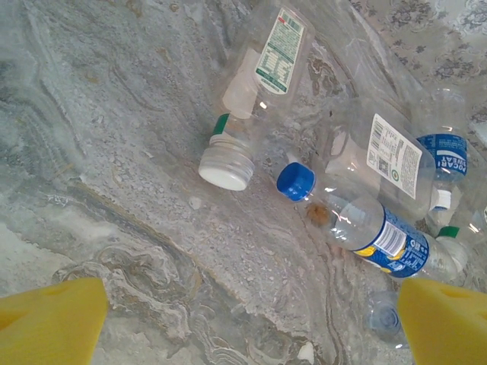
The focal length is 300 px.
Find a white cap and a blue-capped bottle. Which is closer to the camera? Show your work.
White cap: at (225, 167), depth ≈ 21.3 cm
Blue-capped bottle: at (348, 218), depth ≈ 26.6 cm
Depths: 21.3 < 26.6
Answer: white cap
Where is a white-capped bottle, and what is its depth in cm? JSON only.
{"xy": [266, 64], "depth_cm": 22.7}
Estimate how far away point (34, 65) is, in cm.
20.0
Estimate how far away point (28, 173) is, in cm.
19.0
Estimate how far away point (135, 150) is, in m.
0.226
